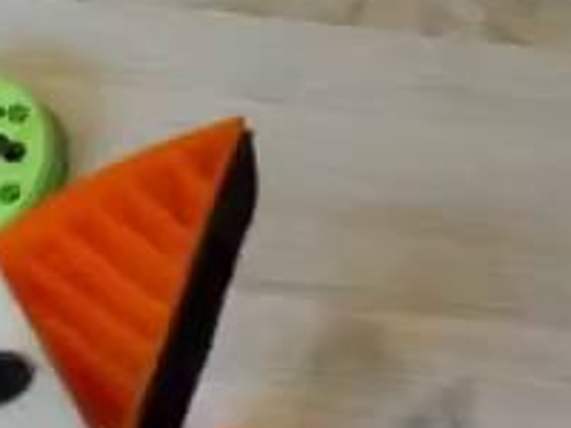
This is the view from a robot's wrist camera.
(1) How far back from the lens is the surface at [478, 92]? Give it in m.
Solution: 0.486
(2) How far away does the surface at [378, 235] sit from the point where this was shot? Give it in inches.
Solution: 18.5
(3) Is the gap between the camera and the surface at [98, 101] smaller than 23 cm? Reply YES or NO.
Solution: NO.
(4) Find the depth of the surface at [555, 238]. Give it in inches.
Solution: 18.0
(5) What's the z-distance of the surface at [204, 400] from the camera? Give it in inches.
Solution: 17.9
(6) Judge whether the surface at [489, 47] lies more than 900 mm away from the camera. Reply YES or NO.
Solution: NO.
